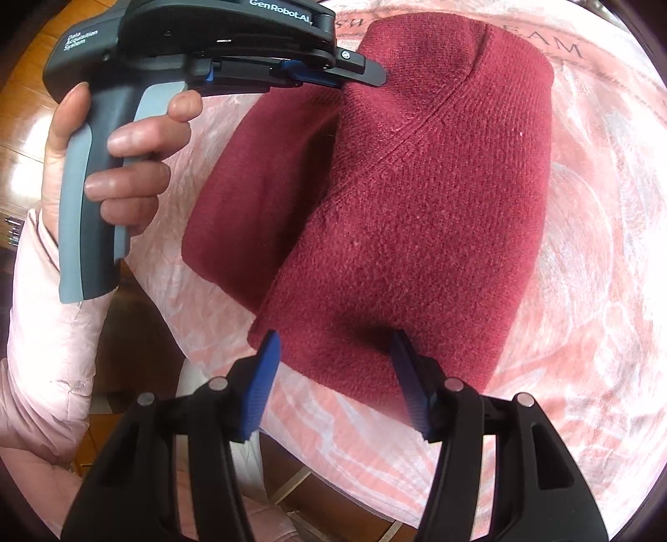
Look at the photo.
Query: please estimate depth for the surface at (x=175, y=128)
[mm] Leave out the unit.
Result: 85
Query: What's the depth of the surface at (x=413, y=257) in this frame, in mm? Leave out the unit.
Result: 123
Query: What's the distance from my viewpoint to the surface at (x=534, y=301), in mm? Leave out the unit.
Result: 128
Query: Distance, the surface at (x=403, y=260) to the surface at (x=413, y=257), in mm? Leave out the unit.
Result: 6
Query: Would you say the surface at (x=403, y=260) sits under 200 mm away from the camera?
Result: yes
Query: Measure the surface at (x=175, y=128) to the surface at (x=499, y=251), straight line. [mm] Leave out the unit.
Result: 165
